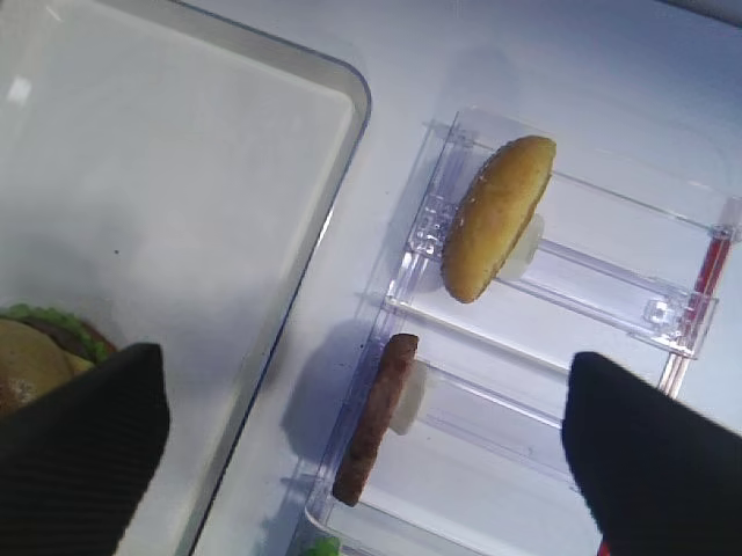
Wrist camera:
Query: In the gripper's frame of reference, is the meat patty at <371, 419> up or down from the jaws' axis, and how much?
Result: Go 9.6 cm down.
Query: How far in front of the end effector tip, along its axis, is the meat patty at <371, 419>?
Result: Still 11.1 cm.
